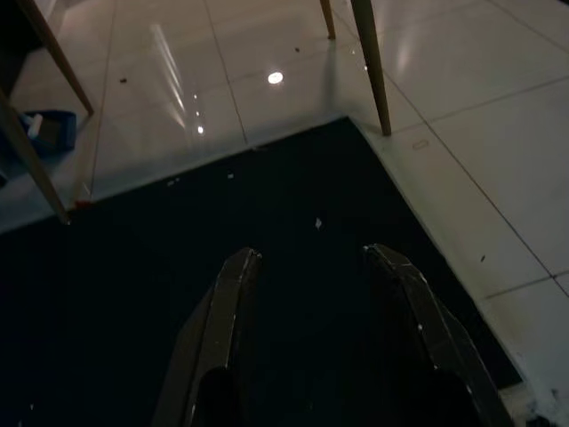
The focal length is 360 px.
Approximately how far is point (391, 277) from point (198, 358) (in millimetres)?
46

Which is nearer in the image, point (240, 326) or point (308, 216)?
point (240, 326)

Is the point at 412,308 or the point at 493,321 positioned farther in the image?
the point at 493,321

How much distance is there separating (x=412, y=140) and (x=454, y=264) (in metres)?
0.432

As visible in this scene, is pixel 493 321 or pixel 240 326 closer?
pixel 240 326

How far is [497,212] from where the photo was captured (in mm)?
919

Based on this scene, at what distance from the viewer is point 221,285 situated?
0.304 feet

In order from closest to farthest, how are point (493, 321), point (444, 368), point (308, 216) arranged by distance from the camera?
1. point (444, 368)
2. point (493, 321)
3. point (308, 216)

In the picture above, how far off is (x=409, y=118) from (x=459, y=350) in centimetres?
121.5

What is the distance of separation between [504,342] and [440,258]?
21.7 centimetres

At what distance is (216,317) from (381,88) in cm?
106.9

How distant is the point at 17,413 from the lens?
84.4cm

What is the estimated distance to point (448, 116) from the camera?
45.49 inches

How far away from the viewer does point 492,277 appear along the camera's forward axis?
83.4 centimetres

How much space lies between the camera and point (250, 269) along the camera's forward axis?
90 millimetres

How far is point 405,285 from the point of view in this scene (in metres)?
0.082

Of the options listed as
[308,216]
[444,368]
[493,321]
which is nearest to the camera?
[444,368]

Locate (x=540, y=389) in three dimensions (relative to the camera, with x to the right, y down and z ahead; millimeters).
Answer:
(480, 337, 693)

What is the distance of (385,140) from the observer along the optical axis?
1.140 metres

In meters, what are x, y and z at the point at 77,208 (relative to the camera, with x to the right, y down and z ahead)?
(-0.692, -0.012, 1.186)

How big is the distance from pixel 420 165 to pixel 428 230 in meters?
0.229

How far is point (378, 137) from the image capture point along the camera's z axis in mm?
1155

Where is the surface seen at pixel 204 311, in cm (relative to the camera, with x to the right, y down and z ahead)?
(-1.8, 2.1, 7.8)
